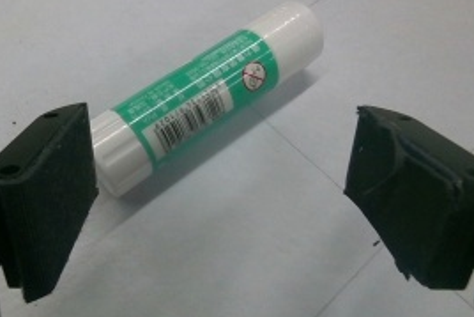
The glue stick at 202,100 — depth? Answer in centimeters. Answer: 12.5
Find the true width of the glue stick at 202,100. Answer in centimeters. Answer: 2.3
